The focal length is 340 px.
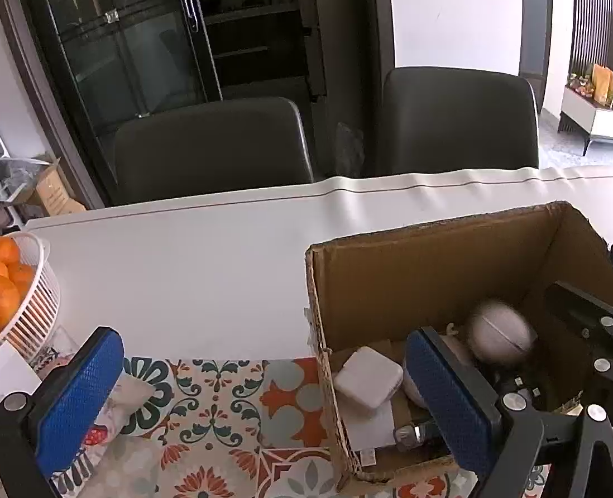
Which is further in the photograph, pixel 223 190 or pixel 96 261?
pixel 223 190

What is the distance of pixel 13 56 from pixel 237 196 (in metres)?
1.414

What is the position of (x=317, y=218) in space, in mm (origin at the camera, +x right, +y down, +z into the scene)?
(16, -43, 477)

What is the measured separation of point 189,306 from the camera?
38.3cm

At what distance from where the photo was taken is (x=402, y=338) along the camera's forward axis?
0.318 metres

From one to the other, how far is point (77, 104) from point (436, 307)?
1.652 m

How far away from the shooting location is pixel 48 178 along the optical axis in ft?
4.122

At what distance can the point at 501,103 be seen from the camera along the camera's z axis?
2.011ft

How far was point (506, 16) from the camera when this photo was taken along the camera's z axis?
38.46 inches

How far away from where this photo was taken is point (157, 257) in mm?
447

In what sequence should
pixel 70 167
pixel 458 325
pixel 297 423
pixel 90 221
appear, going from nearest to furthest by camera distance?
pixel 297 423 → pixel 458 325 → pixel 90 221 → pixel 70 167

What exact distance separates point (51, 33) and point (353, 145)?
1.530 meters

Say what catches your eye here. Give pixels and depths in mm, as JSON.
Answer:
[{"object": "white square case", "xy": [369, 378], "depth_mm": 248}, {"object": "white table", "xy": [185, 267], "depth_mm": 431}]

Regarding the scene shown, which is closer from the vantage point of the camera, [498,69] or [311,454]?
[311,454]

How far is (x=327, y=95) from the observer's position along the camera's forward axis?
1.440 metres

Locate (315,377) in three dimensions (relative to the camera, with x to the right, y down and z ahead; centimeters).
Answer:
(1.0, 12.2, 31.3)

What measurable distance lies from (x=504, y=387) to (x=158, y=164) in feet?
1.975

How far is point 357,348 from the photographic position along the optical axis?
1.033 feet
